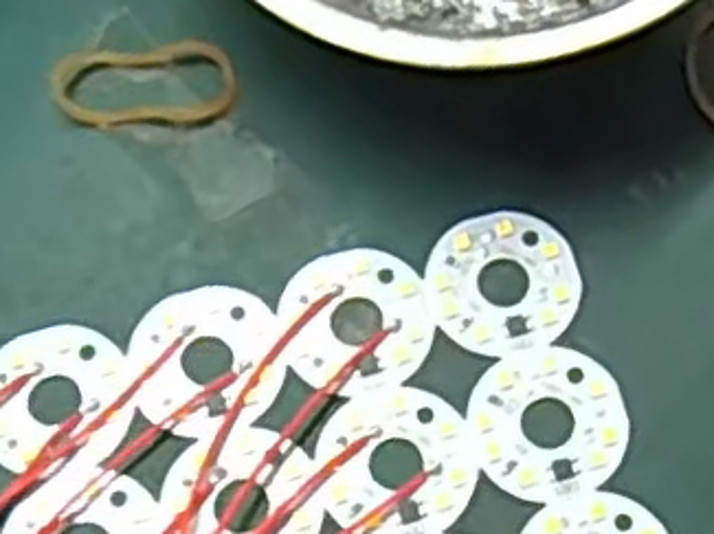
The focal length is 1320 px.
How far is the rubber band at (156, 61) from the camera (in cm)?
28.3
